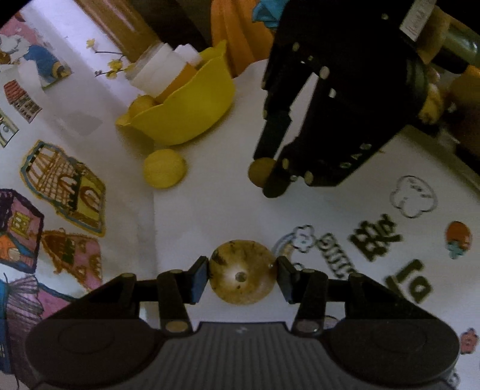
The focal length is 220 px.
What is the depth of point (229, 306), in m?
0.172
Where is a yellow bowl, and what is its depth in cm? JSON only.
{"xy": [197, 104], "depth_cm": 27.9}
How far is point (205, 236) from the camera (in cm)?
22.6
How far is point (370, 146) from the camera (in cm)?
8.0
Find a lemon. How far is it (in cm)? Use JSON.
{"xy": [164, 168], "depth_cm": 27.6}
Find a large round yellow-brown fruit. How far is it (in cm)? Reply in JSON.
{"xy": [242, 268], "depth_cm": 13.6}
